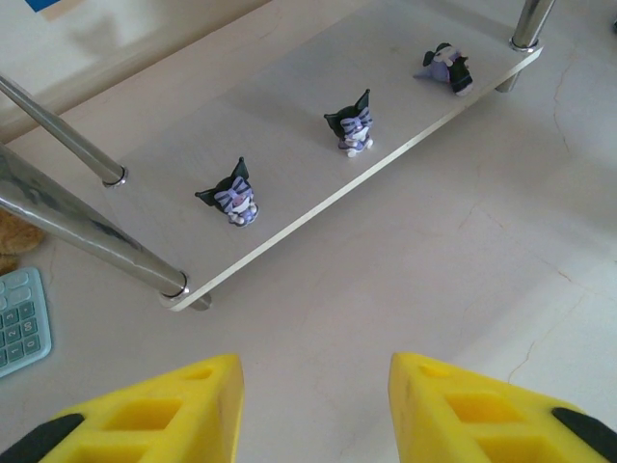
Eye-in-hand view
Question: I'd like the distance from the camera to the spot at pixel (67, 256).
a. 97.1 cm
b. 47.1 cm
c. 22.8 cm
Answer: b

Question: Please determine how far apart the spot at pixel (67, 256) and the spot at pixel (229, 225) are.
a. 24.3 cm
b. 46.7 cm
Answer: a

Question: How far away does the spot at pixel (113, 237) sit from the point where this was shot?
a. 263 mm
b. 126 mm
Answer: a

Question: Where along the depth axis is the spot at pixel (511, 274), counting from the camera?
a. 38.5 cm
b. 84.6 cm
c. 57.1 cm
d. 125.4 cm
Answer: a

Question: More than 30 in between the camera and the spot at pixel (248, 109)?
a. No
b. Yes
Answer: a

